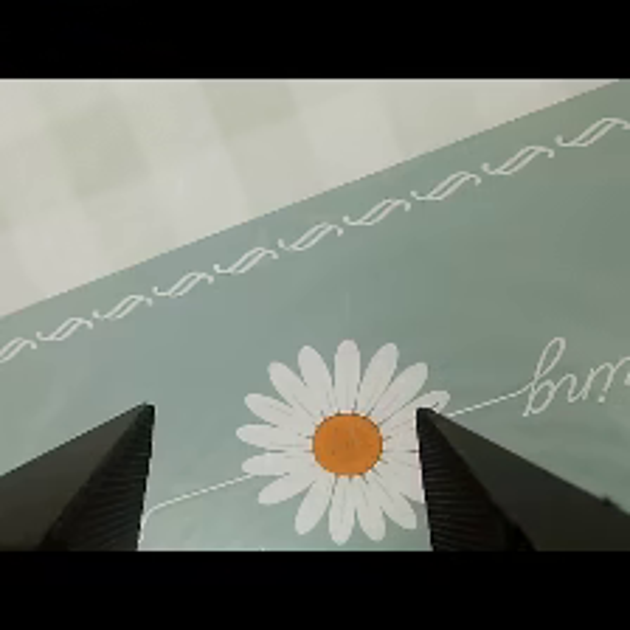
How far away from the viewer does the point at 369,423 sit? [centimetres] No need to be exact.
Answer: approximately 36cm
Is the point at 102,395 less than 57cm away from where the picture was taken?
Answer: yes
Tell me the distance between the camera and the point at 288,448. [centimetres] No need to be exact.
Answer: approximately 37cm
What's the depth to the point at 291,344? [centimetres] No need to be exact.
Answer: approximately 35cm
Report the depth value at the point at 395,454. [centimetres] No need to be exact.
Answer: approximately 36cm
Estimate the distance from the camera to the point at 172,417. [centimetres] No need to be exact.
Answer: approximately 37cm
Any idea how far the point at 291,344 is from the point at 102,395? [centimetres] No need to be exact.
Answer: approximately 11cm
